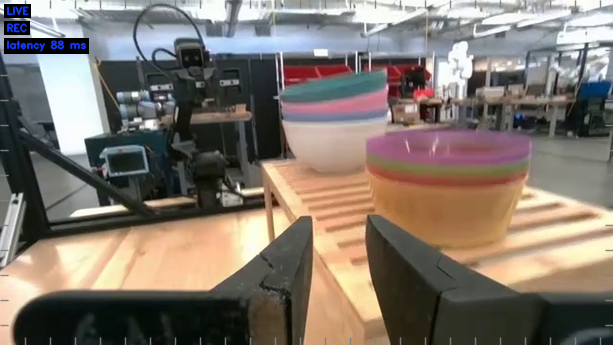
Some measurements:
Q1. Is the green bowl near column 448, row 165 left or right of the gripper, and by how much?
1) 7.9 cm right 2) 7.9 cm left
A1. 1

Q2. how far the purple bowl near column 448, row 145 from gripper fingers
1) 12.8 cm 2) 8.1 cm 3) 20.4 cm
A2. 3

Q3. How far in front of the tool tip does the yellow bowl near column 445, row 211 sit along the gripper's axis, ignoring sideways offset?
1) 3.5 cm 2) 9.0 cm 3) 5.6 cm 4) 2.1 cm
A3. 2

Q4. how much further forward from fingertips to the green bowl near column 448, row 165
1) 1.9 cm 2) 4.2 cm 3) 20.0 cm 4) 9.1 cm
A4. 4

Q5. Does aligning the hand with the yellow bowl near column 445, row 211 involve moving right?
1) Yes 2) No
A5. 1

